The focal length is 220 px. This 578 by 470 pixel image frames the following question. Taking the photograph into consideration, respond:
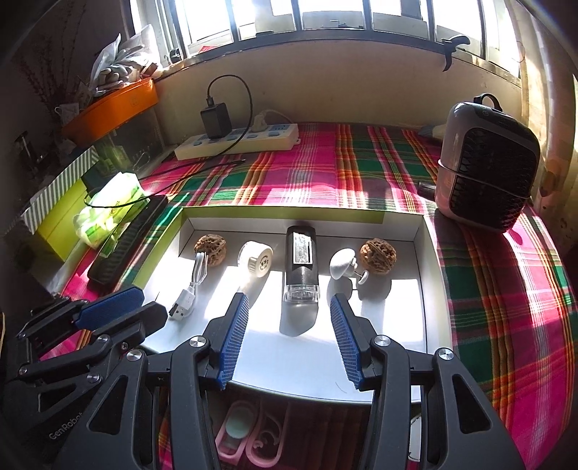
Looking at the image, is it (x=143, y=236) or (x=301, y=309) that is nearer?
(x=301, y=309)

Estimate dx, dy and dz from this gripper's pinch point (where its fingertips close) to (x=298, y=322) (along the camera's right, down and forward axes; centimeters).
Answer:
(0.7, 2.3, 2.9)

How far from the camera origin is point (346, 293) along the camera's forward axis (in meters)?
0.168

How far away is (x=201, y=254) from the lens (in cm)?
17.7

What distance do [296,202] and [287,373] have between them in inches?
7.10

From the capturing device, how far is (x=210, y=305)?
17.6 cm

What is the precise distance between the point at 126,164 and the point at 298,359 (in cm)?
52.6

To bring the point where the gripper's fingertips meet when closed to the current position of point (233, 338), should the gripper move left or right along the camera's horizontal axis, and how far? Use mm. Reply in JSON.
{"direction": "left", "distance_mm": 24}

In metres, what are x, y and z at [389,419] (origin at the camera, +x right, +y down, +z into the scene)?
(0.027, 0.047, 0.040)

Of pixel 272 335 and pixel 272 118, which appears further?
pixel 272 118

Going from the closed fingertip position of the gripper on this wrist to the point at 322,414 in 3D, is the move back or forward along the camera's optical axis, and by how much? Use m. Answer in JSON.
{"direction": "back", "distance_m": 0.018}

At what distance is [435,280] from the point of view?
13.3 centimetres

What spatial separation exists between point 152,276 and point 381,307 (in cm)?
20.1

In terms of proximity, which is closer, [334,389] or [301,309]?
[334,389]

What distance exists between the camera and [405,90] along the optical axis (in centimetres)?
32.9

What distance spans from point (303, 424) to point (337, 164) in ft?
1.013

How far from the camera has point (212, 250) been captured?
18.8 centimetres

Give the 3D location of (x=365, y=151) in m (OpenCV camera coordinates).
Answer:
(0.129, -0.149, 0.327)

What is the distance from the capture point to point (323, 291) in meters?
0.172

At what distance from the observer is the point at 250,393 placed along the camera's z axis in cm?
10.5

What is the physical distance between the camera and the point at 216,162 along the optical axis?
37.0 cm

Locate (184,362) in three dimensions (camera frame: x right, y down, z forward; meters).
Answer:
(-0.036, 0.042, 0.064)

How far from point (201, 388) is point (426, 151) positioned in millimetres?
433

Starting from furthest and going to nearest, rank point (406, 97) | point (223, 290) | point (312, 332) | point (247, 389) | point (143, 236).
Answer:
point (406, 97) > point (143, 236) > point (223, 290) > point (312, 332) > point (247, 389)

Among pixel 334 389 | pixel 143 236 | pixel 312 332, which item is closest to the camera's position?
pixel 334 389

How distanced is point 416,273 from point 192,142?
0.464 m

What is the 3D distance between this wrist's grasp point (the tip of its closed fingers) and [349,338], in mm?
54
